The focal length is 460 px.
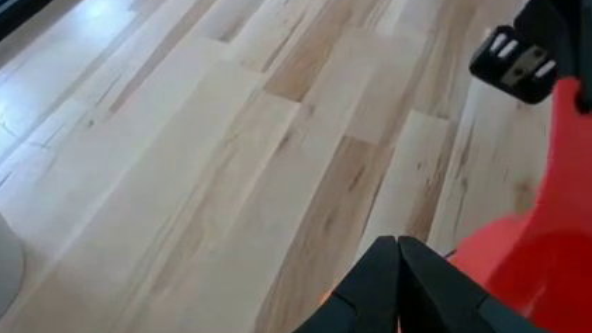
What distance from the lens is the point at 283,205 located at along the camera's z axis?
336 mm

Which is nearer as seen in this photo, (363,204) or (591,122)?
(591,122)

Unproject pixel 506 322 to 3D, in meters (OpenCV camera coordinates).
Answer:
(0.030, 0.022, 0.061)

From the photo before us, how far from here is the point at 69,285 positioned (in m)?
0.31

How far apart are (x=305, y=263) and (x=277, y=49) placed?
0.716 feet

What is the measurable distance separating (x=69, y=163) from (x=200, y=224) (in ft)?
0.38

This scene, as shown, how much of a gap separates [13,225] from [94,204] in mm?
51

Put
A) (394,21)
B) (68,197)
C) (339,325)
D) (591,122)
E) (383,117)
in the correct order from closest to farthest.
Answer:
(339,325)
(591,122)
(68,197)
(383,117)
(394,21)

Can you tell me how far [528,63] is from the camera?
0.920ft

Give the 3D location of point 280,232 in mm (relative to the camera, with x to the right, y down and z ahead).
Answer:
(-10, 46, 323)

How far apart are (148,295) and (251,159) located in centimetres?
12.2

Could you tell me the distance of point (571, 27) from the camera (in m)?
0.21

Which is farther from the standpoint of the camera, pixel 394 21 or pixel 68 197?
pixel 394 21

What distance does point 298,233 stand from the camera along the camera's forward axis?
322mm

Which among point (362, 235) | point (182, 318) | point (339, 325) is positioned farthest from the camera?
point (362, 235)

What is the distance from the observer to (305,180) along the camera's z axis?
348 mm

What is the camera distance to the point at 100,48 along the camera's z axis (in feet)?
1.44

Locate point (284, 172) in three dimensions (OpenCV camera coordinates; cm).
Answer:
(-0.7, 0.5, 35.3)

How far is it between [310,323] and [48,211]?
1.063 feet

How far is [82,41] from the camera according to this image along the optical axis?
0.45 m

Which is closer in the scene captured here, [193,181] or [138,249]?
[138,249]

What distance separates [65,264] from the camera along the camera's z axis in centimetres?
31.4

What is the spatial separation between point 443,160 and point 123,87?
0.904 ft
